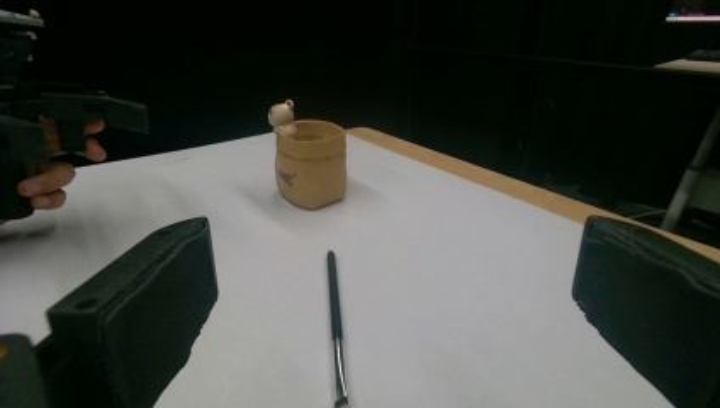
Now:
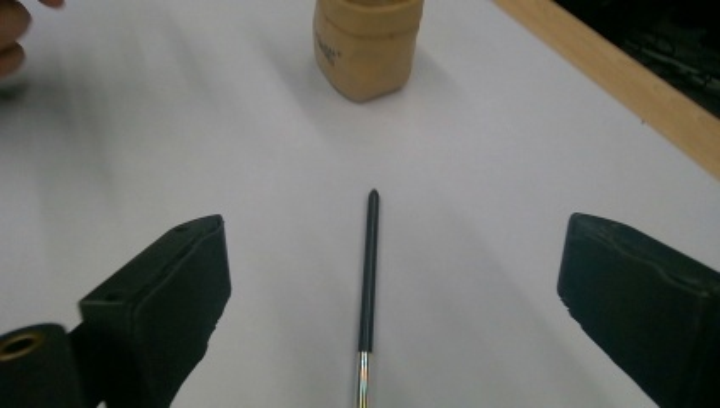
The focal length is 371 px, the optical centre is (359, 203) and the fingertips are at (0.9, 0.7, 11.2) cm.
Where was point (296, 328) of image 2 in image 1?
[278, 337]
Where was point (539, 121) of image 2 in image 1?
[445, 206]
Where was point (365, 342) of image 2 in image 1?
[337, 332]
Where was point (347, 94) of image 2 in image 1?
[303, 205]
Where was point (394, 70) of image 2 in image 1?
[334, 182]
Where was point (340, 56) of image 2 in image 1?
[295, 177]
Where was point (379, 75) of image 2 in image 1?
[324, 186]
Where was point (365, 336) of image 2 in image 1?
[336, 329]
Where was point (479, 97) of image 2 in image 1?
[400, 199]
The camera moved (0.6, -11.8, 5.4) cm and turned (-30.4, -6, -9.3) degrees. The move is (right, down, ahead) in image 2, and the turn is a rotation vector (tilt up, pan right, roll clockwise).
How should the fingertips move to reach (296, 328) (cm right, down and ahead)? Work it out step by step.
Match in image 1: (278, 337)
Lens distortion: small
With the camera's turn undone = (278, 337) rotated by (30.4, 6, 9.3) degrees = (317, 123)
Shift in y = 123 - 328 = -205 px
Pixels from centre = 123 - 203 = -80 px
Depth = (focal length * move down - pixels from centre * move ahead) / shift = (371 * (-11.8) - (-80) * 5.4) / (-205) = (-4377.8 - (-432)) / (-205) = -3945.8 / (-205) = 19.2 cm
Right of the camera = (x - centre x) * depth / focal length = (296 - 359) * 19.2 / 371 = -3.3 cm
Down from the camera = (y - centre y) * depth / focal length = (328 - 203) * 19.2 / 371 = 6.5 cm
Offset = (right, down, depth) - fingertips = (-3.3, 6.5, 19.2) - (0.9, 0.7, 11.2) = (-4.2, 5.8, 8.0) cm
Between the fingers? no
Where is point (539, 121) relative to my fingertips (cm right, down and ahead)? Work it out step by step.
Match in image 1: (445, 206)
Lens distortion: small
With the camera's turn undone = (445, 206) rotated by (30.4, 6, 9.3) degrees = (520, 8)
Shift in y = 8 - 121 = -113 px
Pixels from centre = 8 - 203 = -195 px
Depth = (focal length * move down - pixels from centre * move ahead) / shift = (371 * (-11.8) - (-195) * 5.4) / (-113) = (-4377.8 - (-1053)) / (-113) = -3324.8 / (-113) = 29.4 cm
Right of the camera = (x - centre x) * depth / focal length = (539 - 359) * 29.4 / 371 = 14.3 cm
Down from the camera = (y - centre y) * depth / focal length = (121 - 203) * 29.4 / 371 = -6.5 cm
Offset = (right, down, depth) - fingertips = (14.3, -6.5, 29.4) - (0.9, 0.7, 11.2) = (13.4, -7.2, 18.2) cm
Between the fingers? no
